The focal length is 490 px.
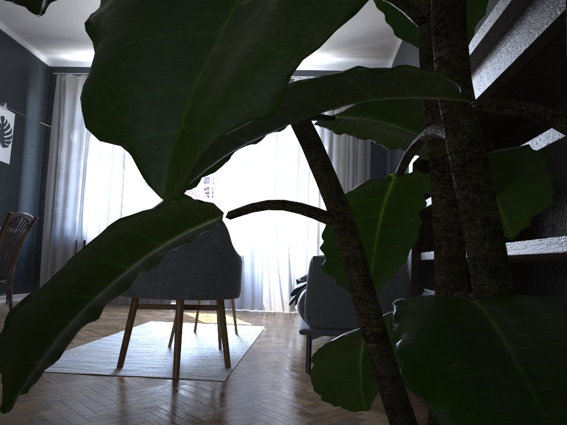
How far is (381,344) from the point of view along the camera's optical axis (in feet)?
1.01

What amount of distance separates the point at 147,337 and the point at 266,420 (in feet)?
6.20

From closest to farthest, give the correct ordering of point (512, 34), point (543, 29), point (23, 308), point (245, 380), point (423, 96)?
point (423, 96)
point (23, 308)
point (543, 29)
point (512, 34)
point (245, 380)

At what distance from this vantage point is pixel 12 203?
18.3 ft

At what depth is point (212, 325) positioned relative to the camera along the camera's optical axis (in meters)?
4.13

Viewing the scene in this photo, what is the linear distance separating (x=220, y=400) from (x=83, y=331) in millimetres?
2057

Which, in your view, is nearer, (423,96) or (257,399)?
(423,96)

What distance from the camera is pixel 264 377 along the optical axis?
2327mm

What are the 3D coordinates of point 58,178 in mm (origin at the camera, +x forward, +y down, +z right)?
(5980, -510, -2741)

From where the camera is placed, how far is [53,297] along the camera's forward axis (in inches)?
10.5

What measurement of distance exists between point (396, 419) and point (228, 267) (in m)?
2.16

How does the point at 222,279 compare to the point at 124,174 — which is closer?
the point at 222,279

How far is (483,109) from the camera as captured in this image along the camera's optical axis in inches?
8.6

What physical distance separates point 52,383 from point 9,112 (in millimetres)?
4230

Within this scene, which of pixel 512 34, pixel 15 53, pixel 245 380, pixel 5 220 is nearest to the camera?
pixel 512 34

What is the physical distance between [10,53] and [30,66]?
39 centimetres

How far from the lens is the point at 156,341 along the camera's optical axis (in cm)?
324

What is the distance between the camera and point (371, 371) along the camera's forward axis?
47cm

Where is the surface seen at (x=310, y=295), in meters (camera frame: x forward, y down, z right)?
(2.49, 0.38, 0.14)

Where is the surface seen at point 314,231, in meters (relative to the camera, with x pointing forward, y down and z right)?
(5.71, 0.12, 0.36)

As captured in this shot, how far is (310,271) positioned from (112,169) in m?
4.14

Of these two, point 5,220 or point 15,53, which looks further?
point 15,53

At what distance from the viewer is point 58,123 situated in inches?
236
